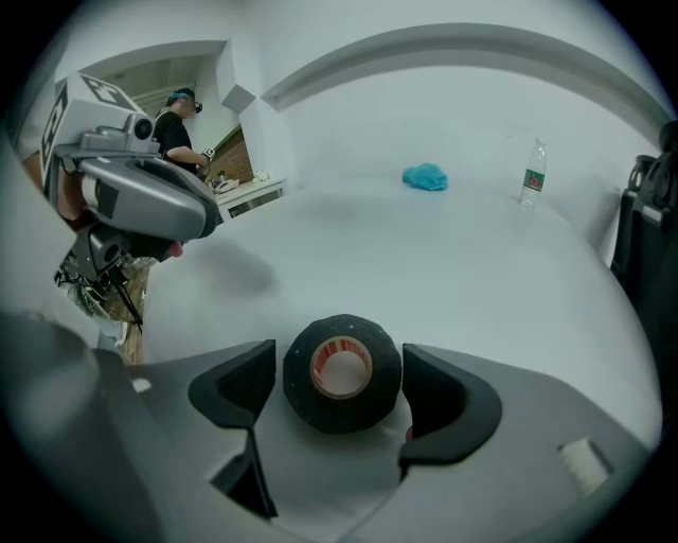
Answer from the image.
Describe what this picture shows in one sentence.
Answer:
A gripper's dark-tipped jaws are on either side of a roll of black tape on a white table, with a crumpled blue item and a clear bottle farther back, another gripper device at the left and a person in the background.
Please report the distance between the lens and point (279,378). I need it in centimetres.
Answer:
about 10.4 centimetres
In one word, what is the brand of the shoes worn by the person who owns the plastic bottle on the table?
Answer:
Unknown
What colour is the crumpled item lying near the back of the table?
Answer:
Bright blue
